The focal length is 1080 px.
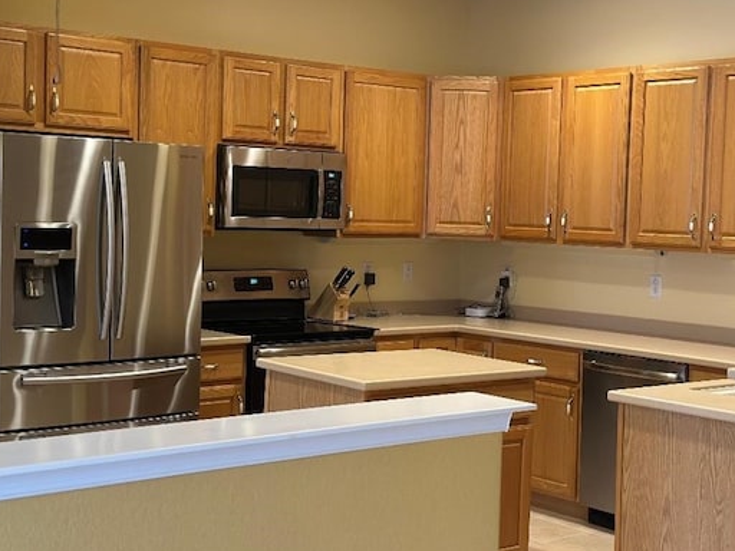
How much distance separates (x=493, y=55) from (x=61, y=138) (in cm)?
290

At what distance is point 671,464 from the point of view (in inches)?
133

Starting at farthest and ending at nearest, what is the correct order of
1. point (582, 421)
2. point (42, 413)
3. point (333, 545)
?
1. point (582, 421)
2. point (42, 413)
3. point (333, 545)

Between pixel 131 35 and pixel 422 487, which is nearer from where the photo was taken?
pixel 422 487

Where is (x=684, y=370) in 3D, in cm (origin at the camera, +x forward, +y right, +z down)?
(468, 137, 41)

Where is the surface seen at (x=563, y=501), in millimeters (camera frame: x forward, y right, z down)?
(5327, 962, 1109)

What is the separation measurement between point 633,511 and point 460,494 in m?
1.36

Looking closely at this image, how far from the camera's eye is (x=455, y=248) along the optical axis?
6.53m

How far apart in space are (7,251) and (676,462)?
2.53m

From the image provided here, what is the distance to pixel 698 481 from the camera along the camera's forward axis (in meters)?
3.31

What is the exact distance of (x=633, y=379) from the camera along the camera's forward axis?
4.86 m

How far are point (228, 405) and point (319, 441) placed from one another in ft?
9.25

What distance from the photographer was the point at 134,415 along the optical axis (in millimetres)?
4483

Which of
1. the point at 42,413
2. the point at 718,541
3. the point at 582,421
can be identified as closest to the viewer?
the point at 718,541

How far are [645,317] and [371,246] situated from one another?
156 cm

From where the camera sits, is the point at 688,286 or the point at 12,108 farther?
the point at 688,286

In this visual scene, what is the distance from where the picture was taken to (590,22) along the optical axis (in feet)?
18.6

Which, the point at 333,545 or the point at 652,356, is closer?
the point at 333,545

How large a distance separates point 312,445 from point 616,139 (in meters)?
3.52

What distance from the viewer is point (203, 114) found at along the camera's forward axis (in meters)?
5.01

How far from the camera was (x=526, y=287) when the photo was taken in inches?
242

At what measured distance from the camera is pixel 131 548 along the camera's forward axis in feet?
6.21

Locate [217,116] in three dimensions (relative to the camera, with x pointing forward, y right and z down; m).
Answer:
(5.06, -0.70, -0.74)
